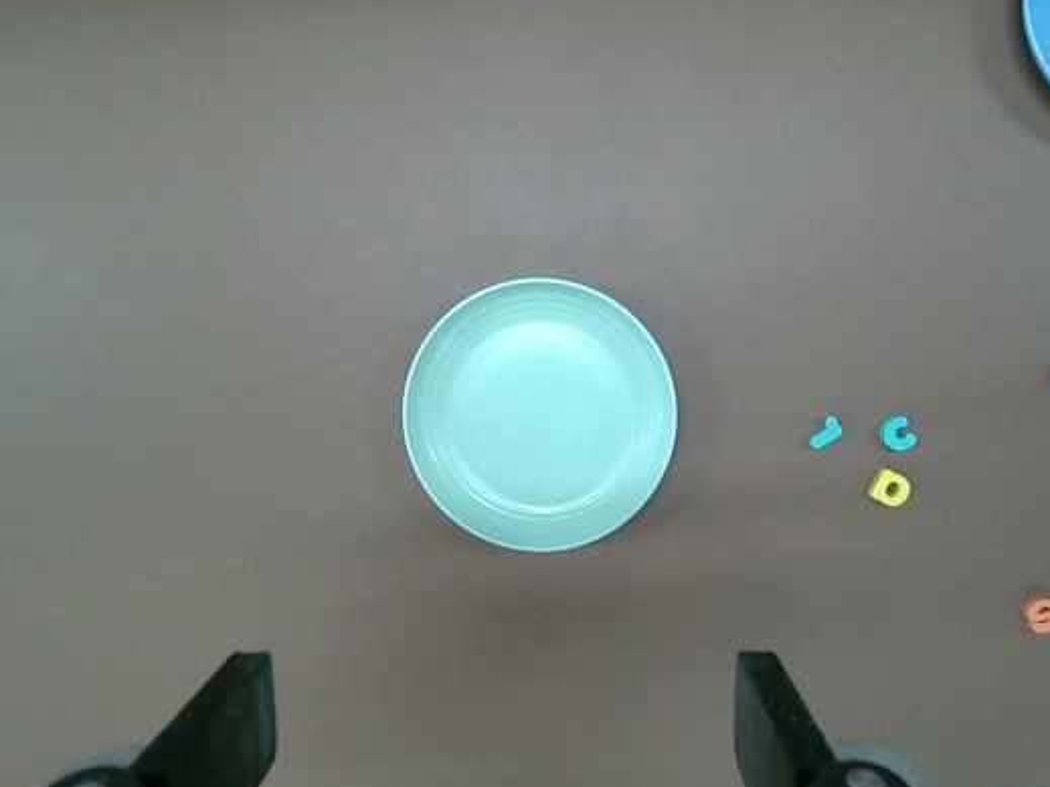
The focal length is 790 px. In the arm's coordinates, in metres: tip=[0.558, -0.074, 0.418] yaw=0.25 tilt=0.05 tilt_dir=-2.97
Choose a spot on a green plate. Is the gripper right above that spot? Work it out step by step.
Green plate: pixel (541, 417)
Where the gripper would land: (569, 409)
Error right in the image: about -0.021 m
Error up in the image: about -0.006 m
Image right, in the arm's axes = (cos(yaw), sin(yaw)) = (cos(0.25), sin(0.25)) = (0.969, 0.247)
Image up, in the arm's axes = (-sin(yaw), cos(yaw)) = (-0.247, 0.969)
Move = error right * image right + error up * image up = -0.021 * (0.969, 0.247) + (-0.006) * (-0.247, 0.969) = (-0.019, -0.011) m
Target = tip + move = (0.558, -0.074) + (-0.019, -0.011) = (0.539, -0.085) m
Distance to move = sqrt((-0.019)^2 + (-0.011)^2) = 0.022 m
Lined up (within 0.02 m)? 0.022 >= 0.02, so no
